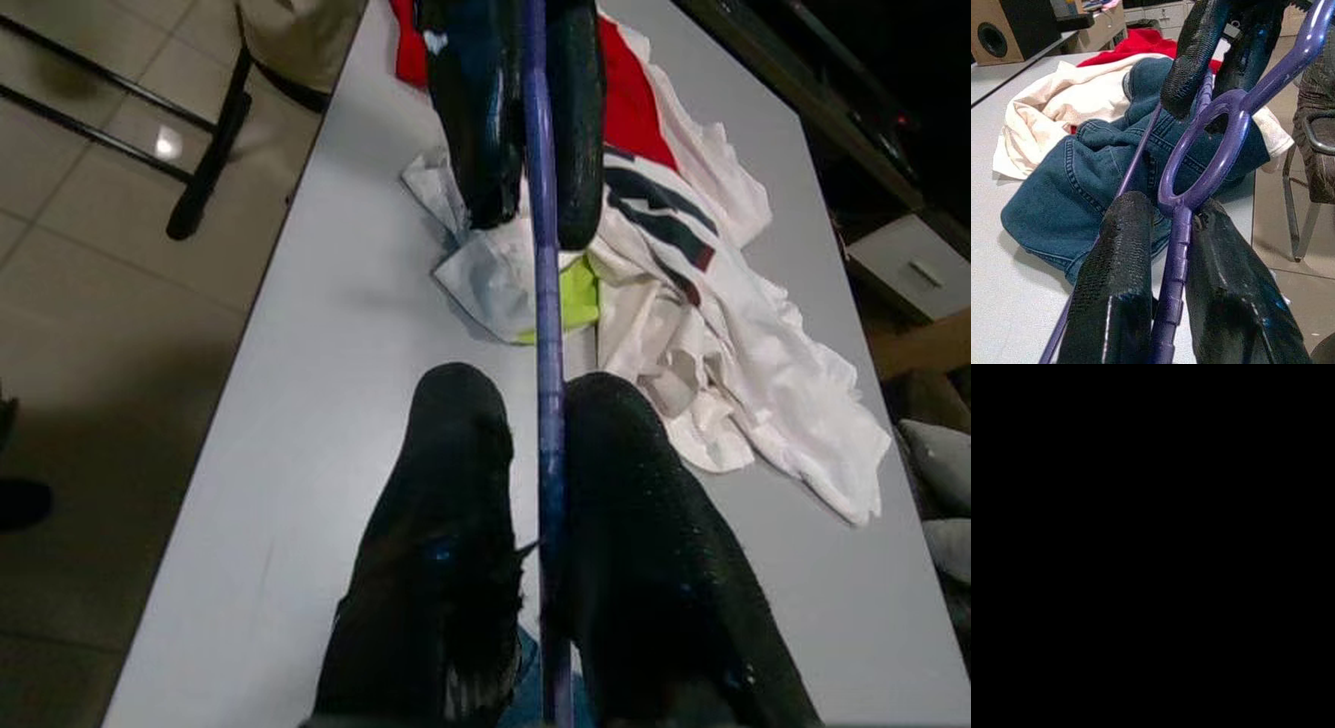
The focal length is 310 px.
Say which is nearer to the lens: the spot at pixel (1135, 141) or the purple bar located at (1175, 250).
the purple bar located at (1175, 250)

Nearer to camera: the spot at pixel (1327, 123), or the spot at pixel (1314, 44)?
the spot at pixel (1314, 44)

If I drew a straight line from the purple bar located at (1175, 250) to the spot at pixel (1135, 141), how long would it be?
about 246 mm

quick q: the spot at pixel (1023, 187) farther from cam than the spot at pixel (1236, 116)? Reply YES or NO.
YES

